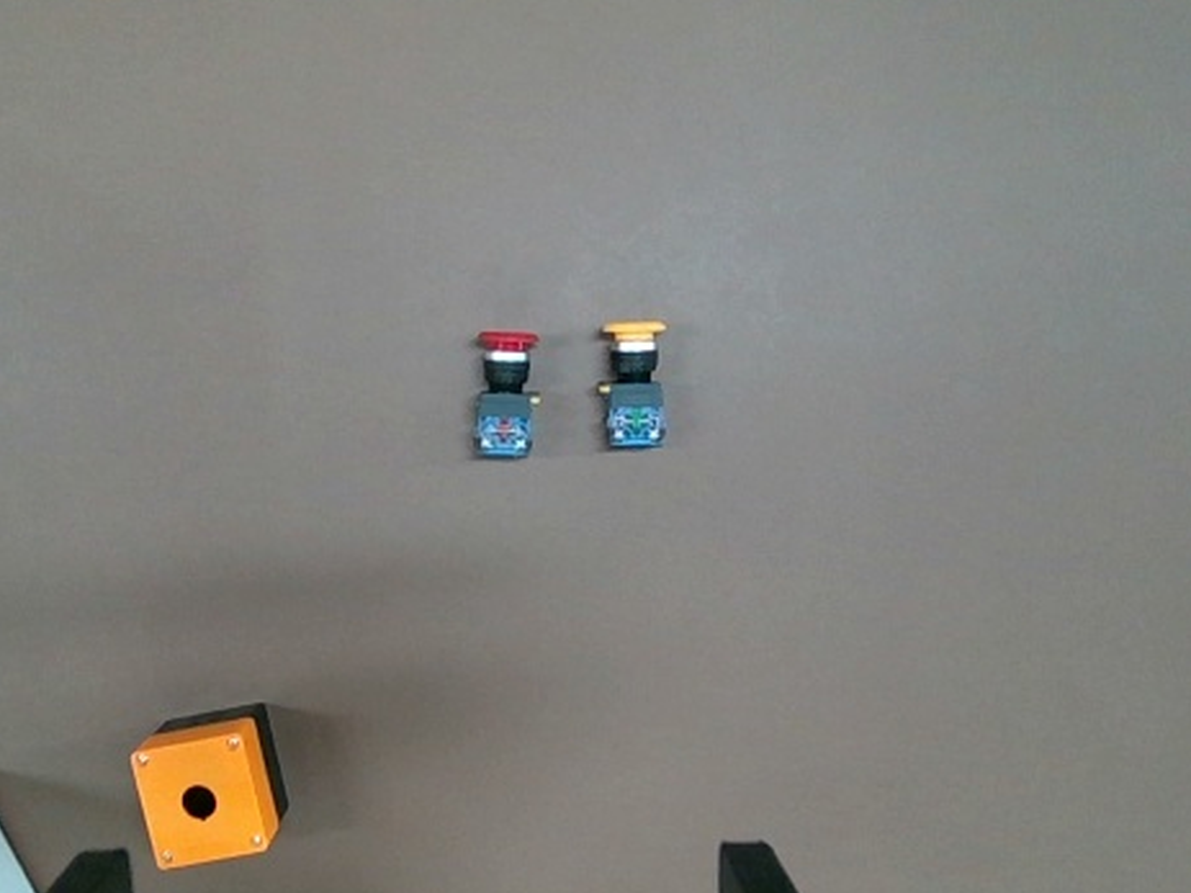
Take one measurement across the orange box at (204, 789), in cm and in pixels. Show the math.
True size ~ 8.4 cm
Edge pixels: (142, 803), (277, 773)
Apparent size = sqrt((277 - 142)**2 + (803 - 773)**2) = 138 px
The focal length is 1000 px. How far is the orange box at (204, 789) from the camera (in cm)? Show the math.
Distance = focal length * true size / apparent size = 1000 * 8.4 / 138 = 60.9 cm
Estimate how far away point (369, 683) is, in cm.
66.7
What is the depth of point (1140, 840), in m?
0.67
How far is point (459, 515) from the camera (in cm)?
65.4
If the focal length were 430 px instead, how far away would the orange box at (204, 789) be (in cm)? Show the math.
Distance = focal length * true size / apparent size = 430 * 8.4 / 138 = 26.2 cm
